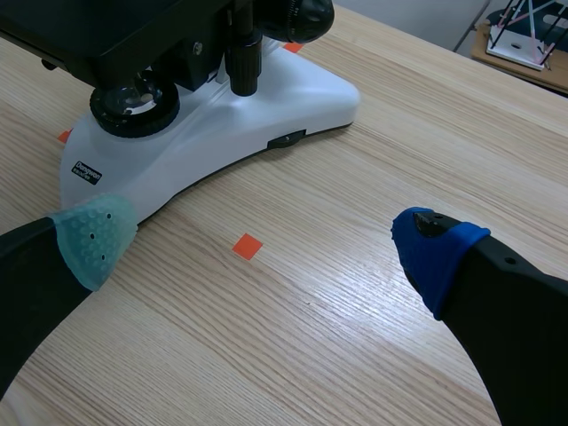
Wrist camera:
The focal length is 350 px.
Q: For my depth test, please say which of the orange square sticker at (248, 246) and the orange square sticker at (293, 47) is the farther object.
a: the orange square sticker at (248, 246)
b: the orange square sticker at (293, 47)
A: b
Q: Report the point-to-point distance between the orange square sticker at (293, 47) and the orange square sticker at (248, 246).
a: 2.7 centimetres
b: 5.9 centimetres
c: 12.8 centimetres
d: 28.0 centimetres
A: d
